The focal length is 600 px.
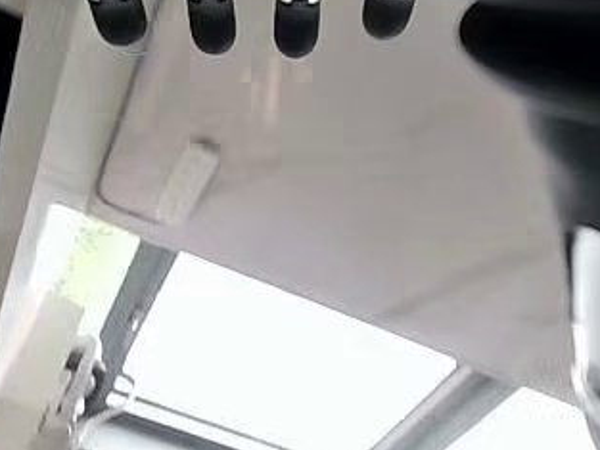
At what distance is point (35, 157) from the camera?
50.9cm

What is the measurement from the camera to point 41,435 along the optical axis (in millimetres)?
1105

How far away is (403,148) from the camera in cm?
106.3

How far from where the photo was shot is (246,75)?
3.334 feet

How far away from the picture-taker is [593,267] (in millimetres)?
80

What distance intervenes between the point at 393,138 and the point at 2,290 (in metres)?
0.681

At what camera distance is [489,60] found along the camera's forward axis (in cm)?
7.1

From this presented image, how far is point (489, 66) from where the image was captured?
0.072 metres

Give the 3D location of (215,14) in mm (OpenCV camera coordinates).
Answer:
(-25, -61, 166)

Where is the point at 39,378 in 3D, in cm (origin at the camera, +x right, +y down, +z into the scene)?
(-46.0, 26.7, 106.6)

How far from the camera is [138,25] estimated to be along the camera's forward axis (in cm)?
16.9

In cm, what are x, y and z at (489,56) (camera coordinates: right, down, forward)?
(2.3, -2.0, 7.0)

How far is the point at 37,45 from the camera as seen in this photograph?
437 millimetres
